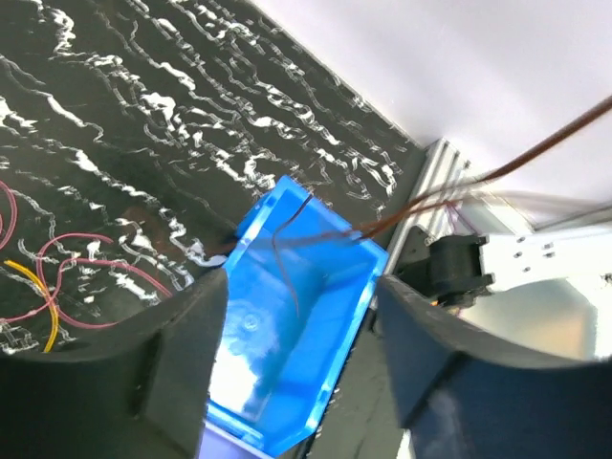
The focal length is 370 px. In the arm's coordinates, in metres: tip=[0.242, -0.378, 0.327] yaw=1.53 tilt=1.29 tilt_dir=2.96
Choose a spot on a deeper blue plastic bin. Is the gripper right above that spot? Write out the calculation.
Deeper blue plastic bin: at (281, 356)
Where the gripper would land: (180, 347)
Offset right in the picture ≈ 0.119 m
Offset up in the picture ≈ -0.004 m
Picture right, in the arm's axes = (cos(yaw), sin(yaw)) = (cos(1.53), sin(1.53)) = (0.041, 0.999)
Picture up, in the arm's axes = (-sin(yaw), cos(yaw)) = (-0.999, 0.041)
Move = offset right × picture right + offset up × picture up = 0.119 × (0.041, 0.999) + (-0.004) × (-0.999, 0.041) = (0.009, 0.119) m
Goal = tip + move = (0.242, -0.378) + (0.009, 0.119) = (0.251, -0.259) m
Distance to move = √(0.009² + 0.119²) = 0.119 m
Lined up (within 0.02 m)? 0.119 ≥ 0.02, so no
